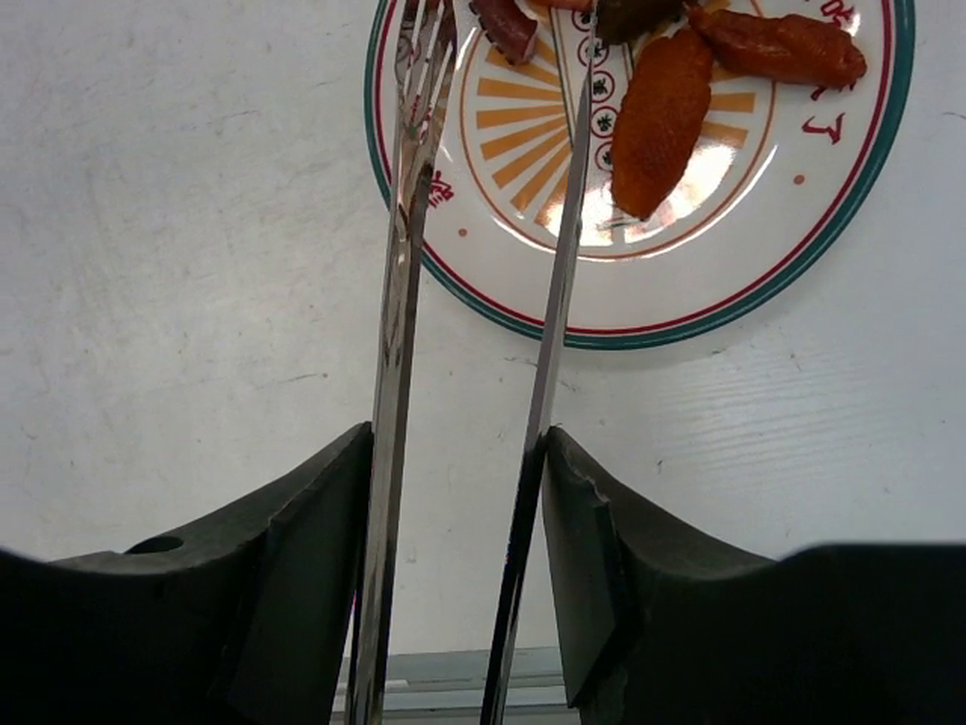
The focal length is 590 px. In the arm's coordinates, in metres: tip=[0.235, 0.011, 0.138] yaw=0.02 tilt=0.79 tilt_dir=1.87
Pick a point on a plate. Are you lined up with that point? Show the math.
Plate: pixel (790, 157)
Going straight down, the gripper lands at: (546, 372)
Error right in the picture: about 0.094 m
Error up in the picture: about 0.088 m
Picture right, in the arm's axes = (cos(yaw), sin(yaw)) = (cos(0.02), sin(0.02)) = (1.000, 0.020)
Picture up, in the arm's axes = (-sin(yaw), cos(yaw)) = (-0.020, 1.000)
Move = error right * picture right + error up * picture up = 0.094 * (1.000, 0.020) + 0.088 * (-0.020, 1.000) = (0.092, 0.090) m
New position = tip + move = (0.235, 0.011) + (0.092, 0.090) = (0.327, 0.101) m
Length of the move = sqrt(0.092^2 + 0.090^2) = 0.129 m
Lined up (within 0.02 m)? 0.129 >= 0.02, so no
